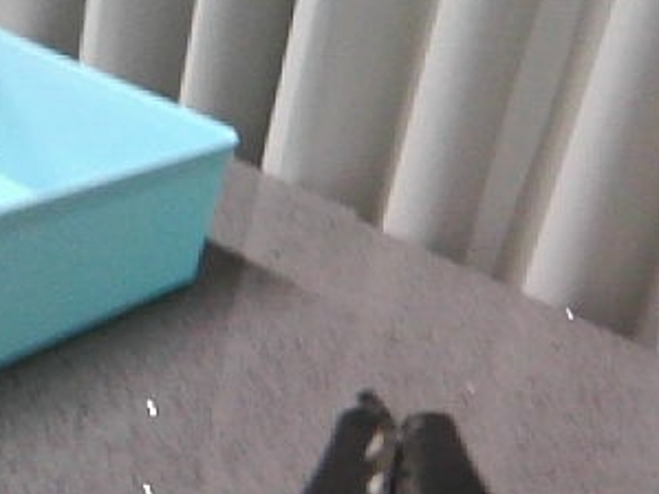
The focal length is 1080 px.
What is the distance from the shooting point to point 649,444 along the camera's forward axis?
2.067ft

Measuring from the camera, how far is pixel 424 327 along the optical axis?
70.4 centimetres

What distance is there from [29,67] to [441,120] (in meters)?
0.284

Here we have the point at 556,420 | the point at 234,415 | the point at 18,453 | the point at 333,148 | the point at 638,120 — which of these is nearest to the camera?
the point at 18,453

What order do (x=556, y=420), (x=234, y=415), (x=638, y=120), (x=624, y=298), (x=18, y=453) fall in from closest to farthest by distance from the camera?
(x=18, y=453) < (x=234, y=415) < (x=556, y=420) < (x=638, y=120) < (x=624, y=298)

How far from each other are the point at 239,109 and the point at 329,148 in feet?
0.277

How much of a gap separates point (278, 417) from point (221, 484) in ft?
0.217

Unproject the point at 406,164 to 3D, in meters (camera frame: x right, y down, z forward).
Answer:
(0.058, -0.062, 0.801)

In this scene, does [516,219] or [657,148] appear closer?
[657,148]

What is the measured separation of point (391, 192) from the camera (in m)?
0.838

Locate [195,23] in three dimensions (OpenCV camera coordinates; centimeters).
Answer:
(-10.4, -17.4, 84.1)

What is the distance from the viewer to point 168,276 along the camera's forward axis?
66.7 cm

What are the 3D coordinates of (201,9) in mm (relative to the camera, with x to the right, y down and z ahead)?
(-98, -183, 831)

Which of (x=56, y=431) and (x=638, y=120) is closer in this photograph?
(x=56, y=431)

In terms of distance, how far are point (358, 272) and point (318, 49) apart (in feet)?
0.555

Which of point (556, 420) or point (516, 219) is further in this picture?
point (516, 219)

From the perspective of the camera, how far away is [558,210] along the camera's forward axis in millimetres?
740

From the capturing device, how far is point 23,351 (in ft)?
1.910

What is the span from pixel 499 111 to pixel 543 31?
0.064m

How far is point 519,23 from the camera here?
0.729 m

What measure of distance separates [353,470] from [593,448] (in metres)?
0.550

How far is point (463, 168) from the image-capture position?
2.566 feet

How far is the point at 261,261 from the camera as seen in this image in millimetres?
744
